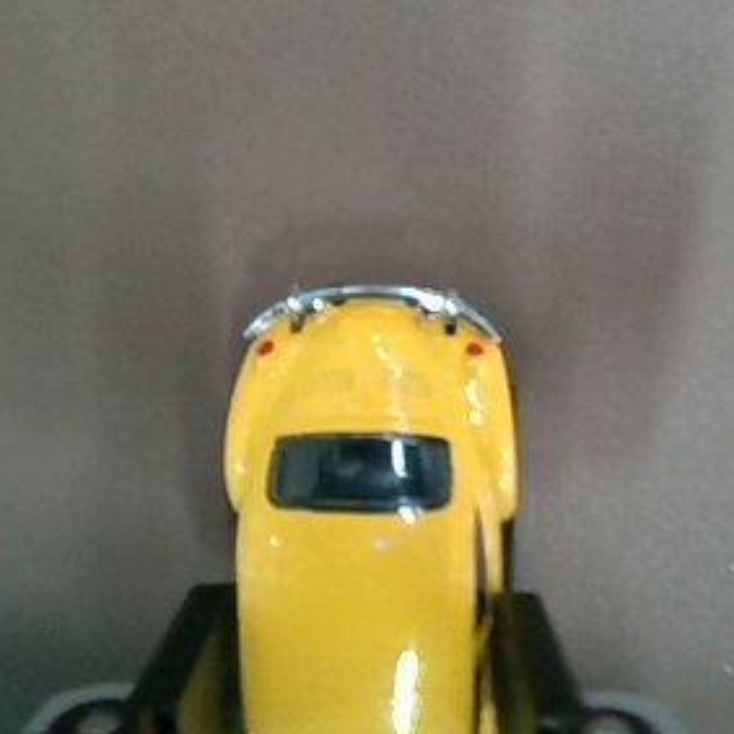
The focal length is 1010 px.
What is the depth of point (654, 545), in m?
0.17
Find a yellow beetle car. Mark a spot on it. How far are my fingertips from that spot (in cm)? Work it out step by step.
Where the fingertips would meet: pixel (373, 647), depth ≈ 16.4 cm
Yellow beetle car: pixel (372, 400), depth ≈ 14.1 cm
Forward = object depth - fingertip depth = 14.1 - 16.4 = -2.3 cm
Right of the fingertips ≈ 0.1 cm
Down from the fingertips ≈ -4.3 cm
Distance = √(forward² + right² + down²) = √((-2.3)² + 0.1² + (-4.3)²) = 4.9 cm
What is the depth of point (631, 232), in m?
0.16
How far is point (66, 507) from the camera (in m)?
0.18
